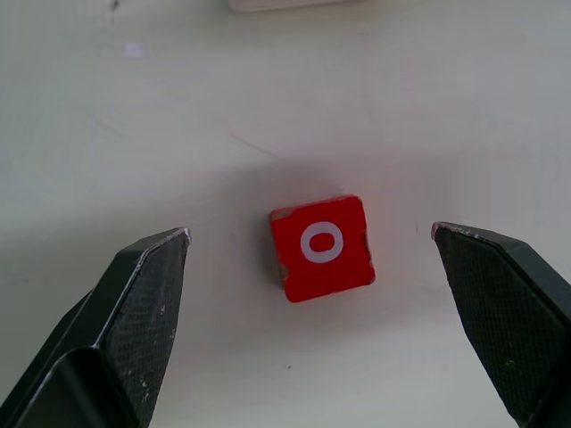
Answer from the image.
What's the camera depth reading for the spot at pixel <530, 402>? In m, please. 0.065
What's the depth to the spot at pixel <334, 188>? In m, please. 0.119
How far apart, point to point, are the spot at pixel <530, 402> and the spot at pixel <282, 277>? In m, please. 0.067
How far from the camera would you say the spot at pixel <279, 222> is? In m, please. 0.110
Distance, the spot at pixel <312, 242> to the spot at pixel <309, 228>? In m, please. 0.004
What is the distance between the spot at pixel <389, 14> and the spot at pixel <279, 222>, measured point to point? In m, please. 0.081
